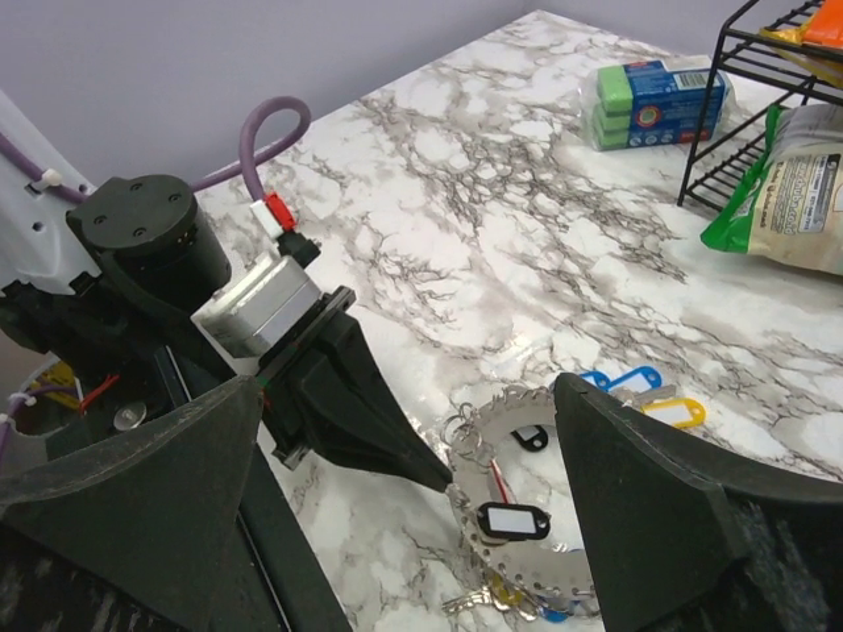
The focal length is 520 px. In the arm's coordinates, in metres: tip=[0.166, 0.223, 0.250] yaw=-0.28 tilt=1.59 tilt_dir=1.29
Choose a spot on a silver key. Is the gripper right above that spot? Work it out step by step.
Silver key: pixel (478, 598)
Going straight down, the gripper lands at: (480, 594)
Gap right in the image ≈ -0.001 m
Gap up in the image ≈ -0.003 m
Image right, in the arm's axes = (cos(yaw), sin(yaw)) = (cos(-0.28), sin(-0.28)) = (0.961, -0.276)
Image up, in the arm's axes = (-sin(yaw), cos(yaw)) = (0.276, 0.961)
Move = gap right × image right + gap up × image up = -0.001 × (0.961, -0.276) + (-0.003) × (0.276, 0.961) = (-0.002, -0.003) m
Goal = tip + move = (0.166, 0.223) + (-0.002, -0.003) = (0.164, 0.220) m
Distance to move = √((-0.002)² + (-0.003)²) = 0.004 m
Lined up (within 0.02 m)? 0.004 < 0.02, so yes
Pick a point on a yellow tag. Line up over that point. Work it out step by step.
Yellow tag: pixel (682, 414)
Going straight down, the gripper lands at: (480, 594)
Gap right in the image ≈ 0.158 m
Gap up in the image ≈ 0.111 m
Image right, in the arm's axes = (cos(yaw), sin(yaw)) = (cos(-0.28), sin(-0.28)) = (0.961, -0.276)
Image up, in the arm's axes = (-sin(yaw), cos(yaw)) = (0.276, 0.961)
Move = gap right × image right + gap up × image up = 0.158 × (0.961, -0.276) + 0.111 × (0.276, 0.961) = (0.182, 0.063) m
Goal = tip + move = (0.166, 0.223) + (0.182, 0.063) = (0.348, 0.286) m
Distance to move = √(0.182² + 0.063²) = 0.193 m
Already lined up (within 0.02 m)? 0.193 ≥ 0.02, so no
